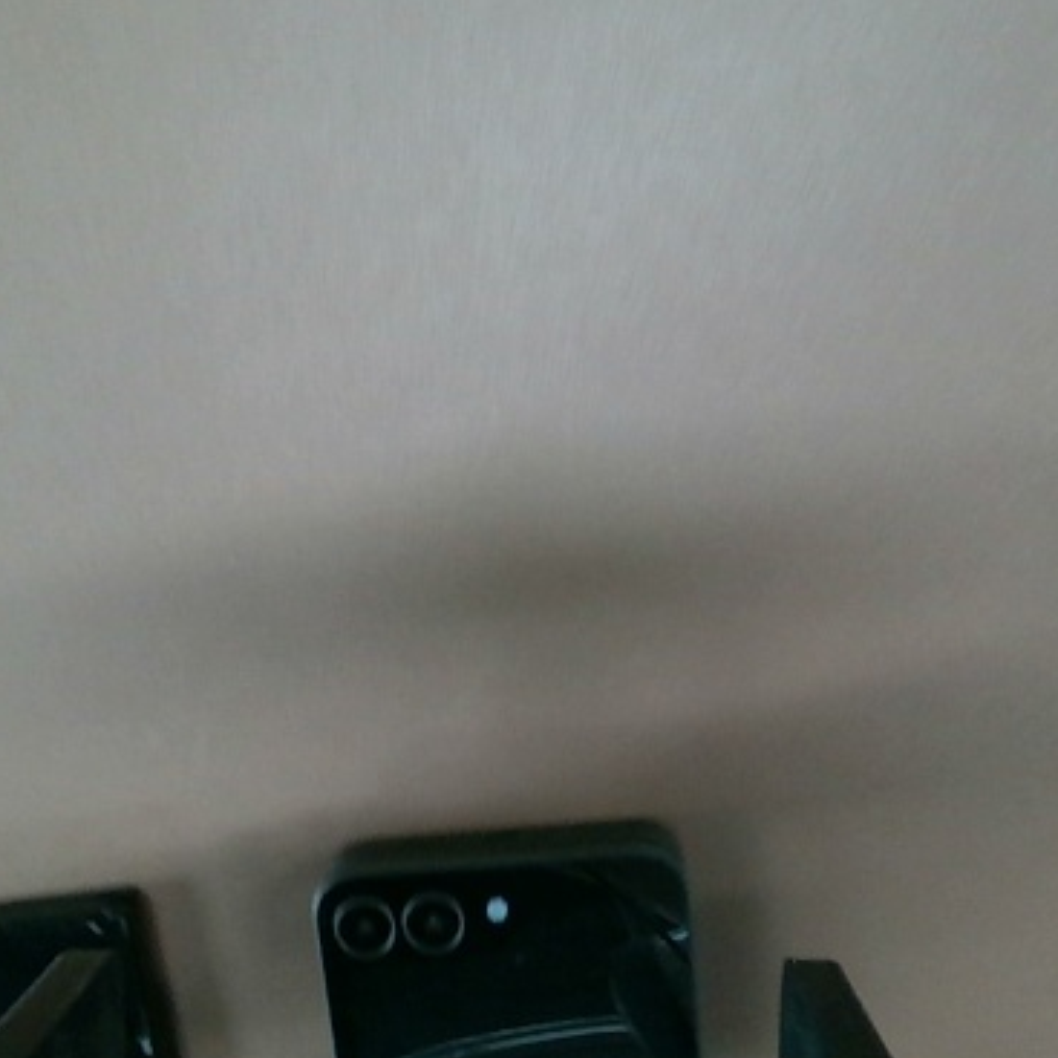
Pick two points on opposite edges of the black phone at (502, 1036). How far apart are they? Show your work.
Real span: about 7.1 cm
Edge pixels: (334, 1050), (696, 1021)
Span in pixels = sqrt((696 - 334)^2 + (1050 - 1021)^2) = 363 px
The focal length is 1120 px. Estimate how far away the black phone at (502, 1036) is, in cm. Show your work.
Depth = focal length * real span / span in pixels = 1120 * 7.1 / 363 = 21.9 cm
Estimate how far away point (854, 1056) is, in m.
0.122
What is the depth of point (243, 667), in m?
0.218
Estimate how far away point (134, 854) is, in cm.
22.6
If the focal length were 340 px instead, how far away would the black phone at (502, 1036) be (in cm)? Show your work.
Depth = focal length * real span / span in pixels = 340 * 7.1 / 363 = 6.7 cm
